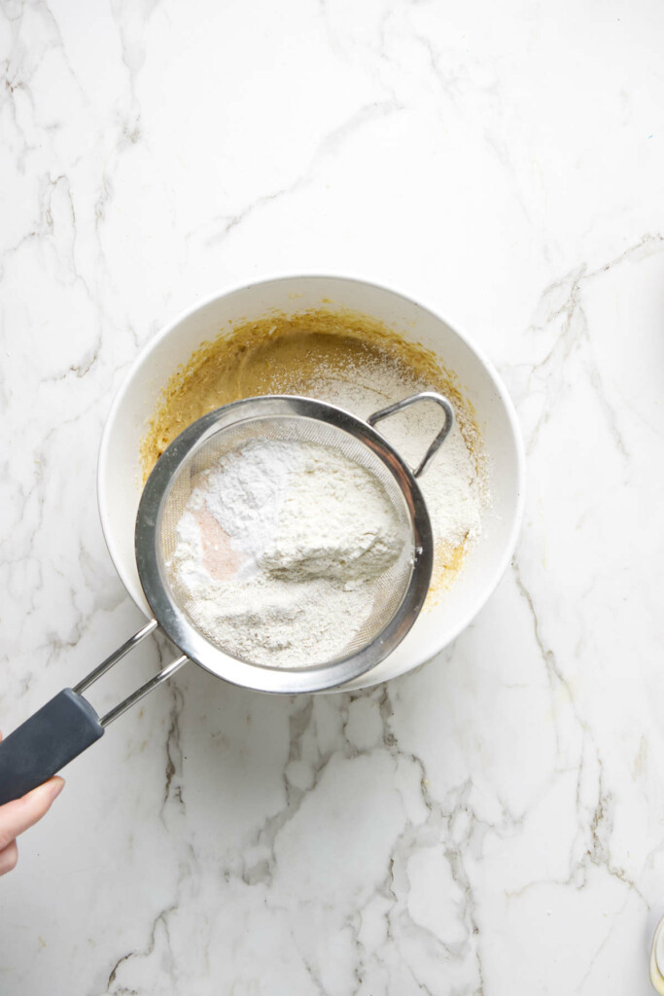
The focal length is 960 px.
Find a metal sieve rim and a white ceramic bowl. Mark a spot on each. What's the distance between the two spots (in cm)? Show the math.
Metal sieve rim: at (179, 619), depth ≈ 51.3 cm
White ceramic bowl: at (411, 330), depth ≈ 55.5 cm
Offset across the image ≈ 20.6 cm
Depth offset = 55.5 - 51.3 = 4.2 cm
Straight-line distance = sqrt(offset across the image^2 + depth offset^2) = sqrt(20.6^2 + 4.2^2) = 21.0 cm
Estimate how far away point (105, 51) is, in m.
0.60
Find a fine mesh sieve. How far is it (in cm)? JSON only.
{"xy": [288, 428], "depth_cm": 53.2}
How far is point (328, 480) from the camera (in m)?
0.52
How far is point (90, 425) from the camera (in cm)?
59.1
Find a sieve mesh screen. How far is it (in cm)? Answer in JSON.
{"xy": [301, 434], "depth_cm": 53.2}
